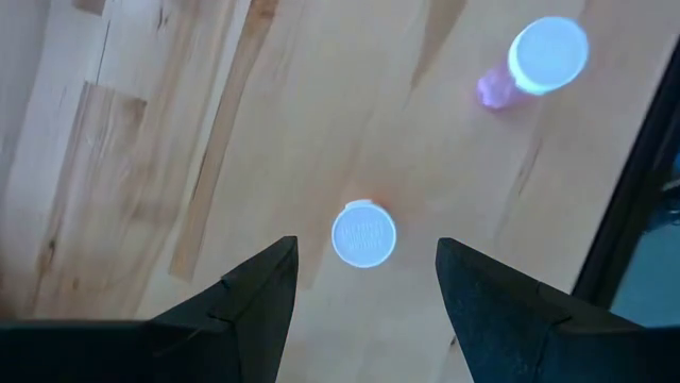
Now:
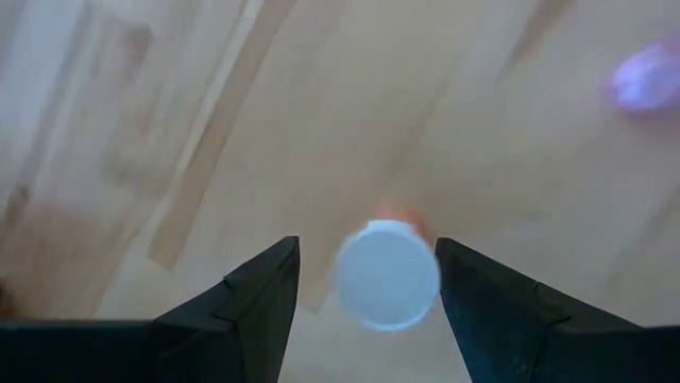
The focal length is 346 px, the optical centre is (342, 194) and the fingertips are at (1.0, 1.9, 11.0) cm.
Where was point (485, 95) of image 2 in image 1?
[401, 111]
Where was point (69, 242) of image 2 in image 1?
[99, 277]
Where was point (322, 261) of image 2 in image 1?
[315, 250]
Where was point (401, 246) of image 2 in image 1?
[371, 215]
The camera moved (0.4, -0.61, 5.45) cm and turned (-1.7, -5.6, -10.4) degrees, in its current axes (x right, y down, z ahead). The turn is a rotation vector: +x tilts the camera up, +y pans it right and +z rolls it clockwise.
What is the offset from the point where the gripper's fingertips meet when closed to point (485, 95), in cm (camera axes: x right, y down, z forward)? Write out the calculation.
Same point in image 1: (401, 111)
Lens distortion: small
Corrected for the turn = (401, 111) rotated by (1.7, 5.6, 10.4) degrees = (452, 114)
Parallax in x = 452 - 485 = -33 px
Pixels from centre = 452 - 342 = 110 px
Depth = (focal length * move right - pixels from centre * move ahead) / parallax = (346 * 0.4 - 110 * 5.45) / (-33) = (138.4 - 599.5) / (-33) = -461.1 / (-33) = 14.0 cm
Right of the camera = (x - centre x) * depth / focal length = (485 - 342) * 14.0 / 346 = 5.8 cm
Down from the camera = (y - centre y) * depth / focal length = (95 - 194) * 14.0 / 346 = -4.0 cm
From the fingertips = (right, down, depth) - fingertips = (5.8, -4.0, 14.0) - (1.0, 1.9, 11.0) = (4.8, -5.9, 3.0) cm
Between the fingers? no
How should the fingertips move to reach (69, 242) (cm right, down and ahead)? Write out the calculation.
Same point in image 1: (99, 277)
Lens distortion: small
Corrected for the turn = (99, 277) rotated by (1.7, 5.6, 10.4) degrees = (138, 222)
Parallax in x = 138 - 69 = 69 px
Pixels from centre = 138 - 342 = -204 px
Depth = (focal length * move right - pixels from centre * move ahead) / parallax = (346 * 0.4 - (-204) * 5.45) / 69 = (138.4 - (-1111.8)) / 69 = 1250.2 / 69 = 18.1 cm
Right of the camera ≈ -14.5 cm
Down from the camera ≈ 2.5 cm
From the fingertips = (right, down, depth) - fingertips = (-14.5, 2.5, 18.1) - (1.0, 1.9, 11.0) = (-15.5, 0.6, 7.1) cm
Between the fingers? no
